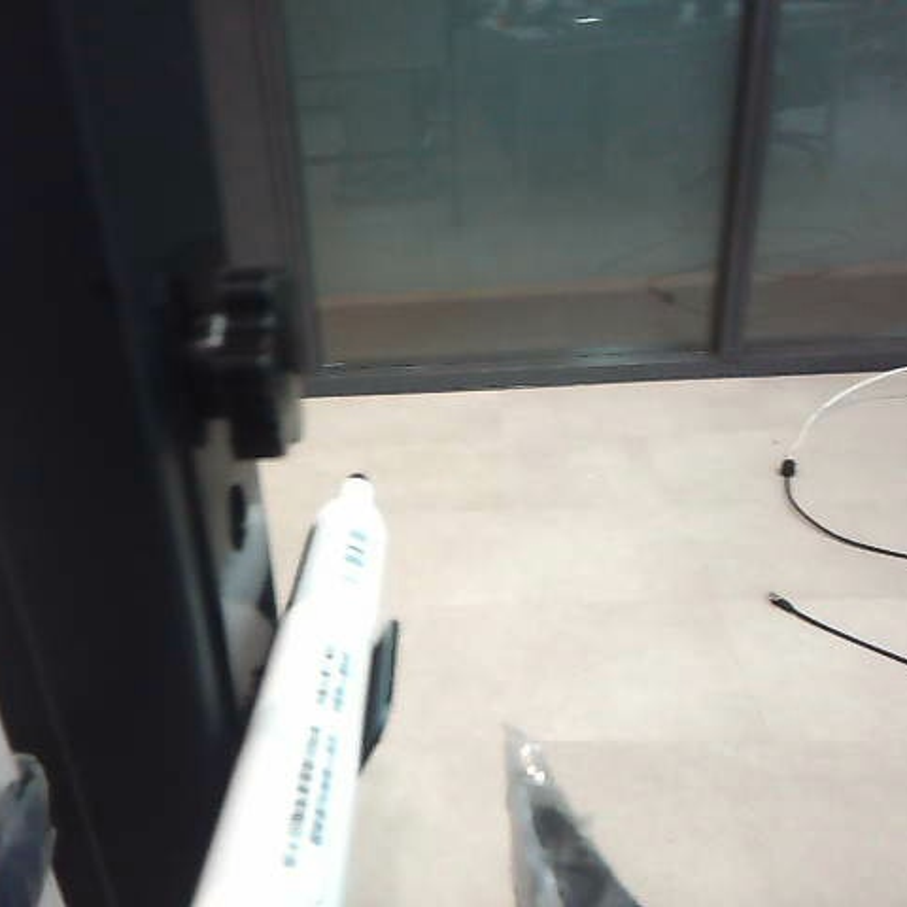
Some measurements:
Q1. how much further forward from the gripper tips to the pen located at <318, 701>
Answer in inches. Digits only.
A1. 0.6

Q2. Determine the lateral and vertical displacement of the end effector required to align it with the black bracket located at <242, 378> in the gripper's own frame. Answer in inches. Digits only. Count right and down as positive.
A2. -0.1, -1.7

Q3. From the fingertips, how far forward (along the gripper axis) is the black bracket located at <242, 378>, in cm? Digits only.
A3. 1.7

